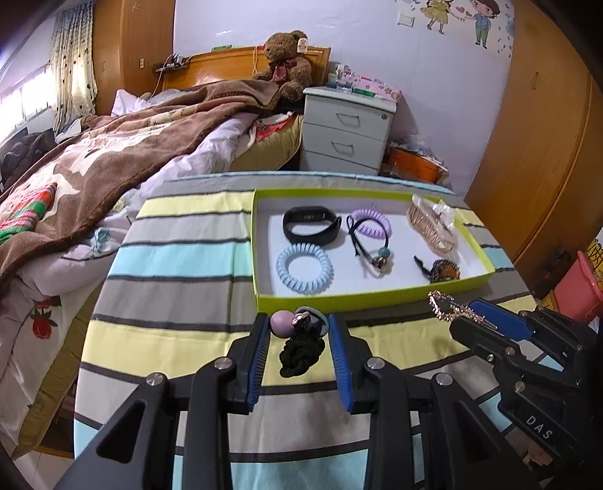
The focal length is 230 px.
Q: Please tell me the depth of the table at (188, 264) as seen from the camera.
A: Roughly 0.215 m
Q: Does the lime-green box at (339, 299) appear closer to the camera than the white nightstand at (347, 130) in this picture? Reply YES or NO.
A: YES
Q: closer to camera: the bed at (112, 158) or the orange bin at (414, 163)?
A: The bed
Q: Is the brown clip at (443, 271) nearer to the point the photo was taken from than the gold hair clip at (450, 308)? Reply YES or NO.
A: NO
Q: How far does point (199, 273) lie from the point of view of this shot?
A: Roughly 0.209 m
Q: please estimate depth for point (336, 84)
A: Roughly 0.882 m
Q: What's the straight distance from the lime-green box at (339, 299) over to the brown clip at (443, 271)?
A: Roughly 0.143 m
